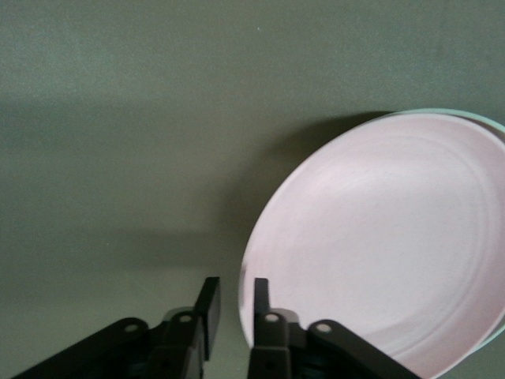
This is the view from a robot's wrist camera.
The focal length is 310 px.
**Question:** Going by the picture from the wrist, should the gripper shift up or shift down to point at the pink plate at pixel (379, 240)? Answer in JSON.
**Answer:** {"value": "up"}

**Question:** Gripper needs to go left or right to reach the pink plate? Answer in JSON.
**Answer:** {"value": "right"}

